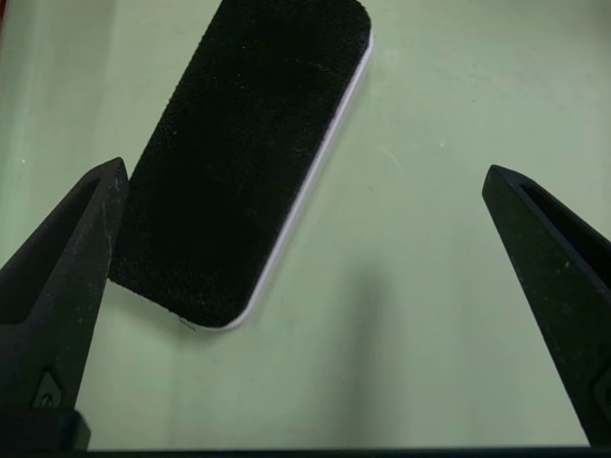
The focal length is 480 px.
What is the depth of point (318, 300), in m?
0.186
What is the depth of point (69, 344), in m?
0.083
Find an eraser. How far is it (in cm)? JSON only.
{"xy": [242, 145], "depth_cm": 16.8}
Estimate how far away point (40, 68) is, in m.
0.209
